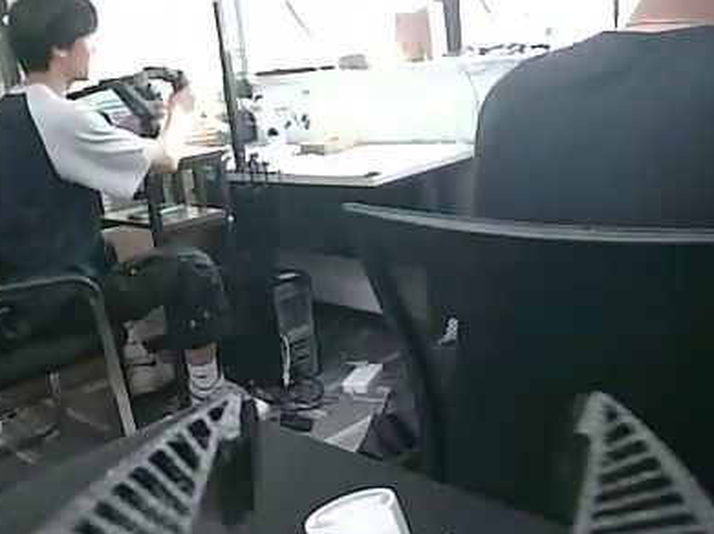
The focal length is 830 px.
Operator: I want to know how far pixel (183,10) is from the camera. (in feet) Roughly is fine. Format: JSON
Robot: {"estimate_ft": 11}
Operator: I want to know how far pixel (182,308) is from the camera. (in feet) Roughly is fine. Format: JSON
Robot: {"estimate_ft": 7}
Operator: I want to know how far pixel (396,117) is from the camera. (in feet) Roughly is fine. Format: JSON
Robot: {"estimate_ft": 9}
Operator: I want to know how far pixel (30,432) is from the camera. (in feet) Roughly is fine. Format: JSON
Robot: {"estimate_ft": 8}
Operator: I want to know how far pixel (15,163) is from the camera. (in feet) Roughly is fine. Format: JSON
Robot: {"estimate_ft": 6}
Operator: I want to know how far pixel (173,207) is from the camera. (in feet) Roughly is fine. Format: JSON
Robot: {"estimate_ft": 8}
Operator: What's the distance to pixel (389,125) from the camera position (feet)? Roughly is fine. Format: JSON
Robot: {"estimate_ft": 9}
